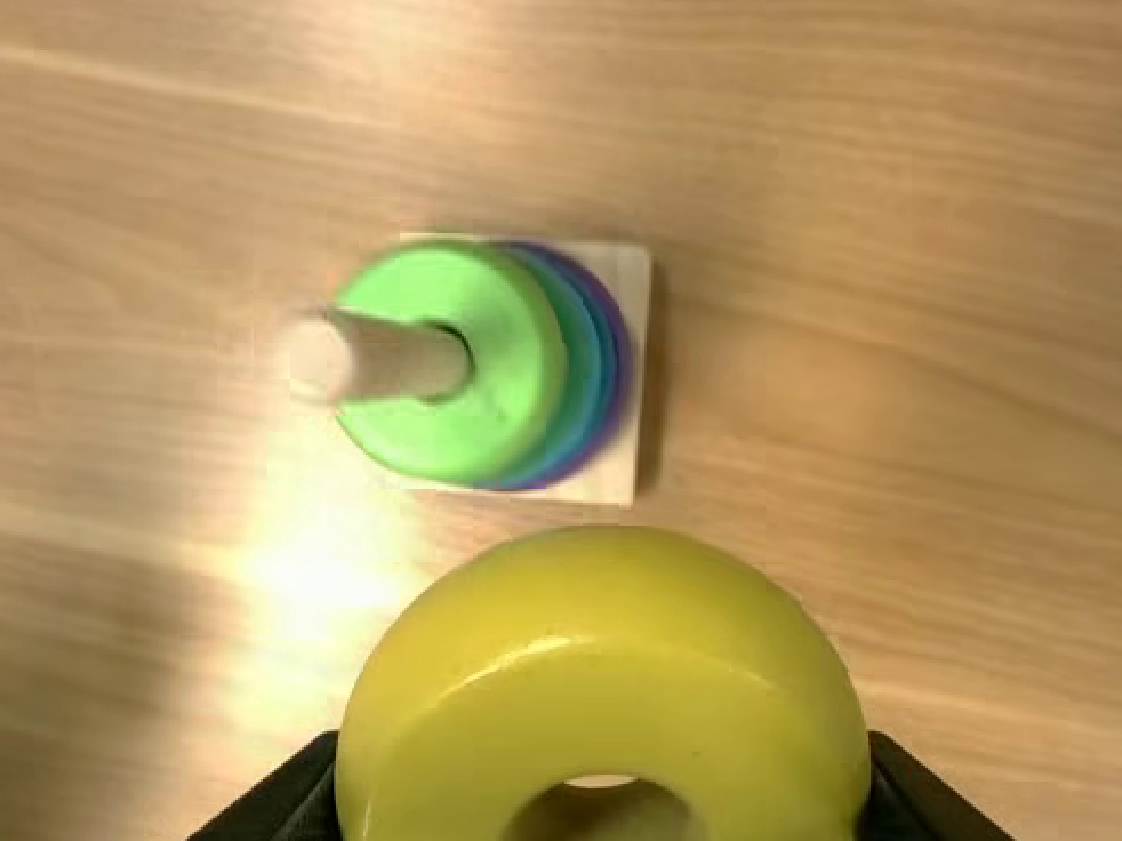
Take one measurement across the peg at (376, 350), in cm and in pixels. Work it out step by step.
Physical size ~ 1.2 cm
Edges: (373, 318), (382, 397)
Size in pixels = sqrt((382 - 373)**2 + (397 - 318)**2) = 80 px
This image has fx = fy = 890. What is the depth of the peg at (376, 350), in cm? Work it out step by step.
Distance = focal length * physical size / size in pixels = 890 * 1.2 / 80 = 13.3 cm
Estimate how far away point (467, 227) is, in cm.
30.4
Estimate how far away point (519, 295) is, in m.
0.19
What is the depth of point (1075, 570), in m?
0.30
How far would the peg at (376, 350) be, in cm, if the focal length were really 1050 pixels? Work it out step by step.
Distance = focal length * physical size / size in pixels = 1050 * 1.2 / 80 = 15.8 cm
